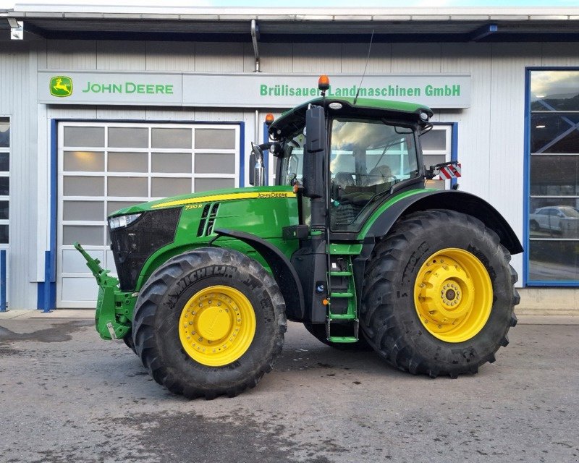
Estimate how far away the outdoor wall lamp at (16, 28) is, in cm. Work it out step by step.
Edges: (14, 18), (14, 40)
True size: about 34.9 cm
Apparent size = 40 - 18 = 22 px
Focal length: about 580 px
Depth = focal length * true size / apparent size = 580 * 34.9 / 22 = 920.1 cm
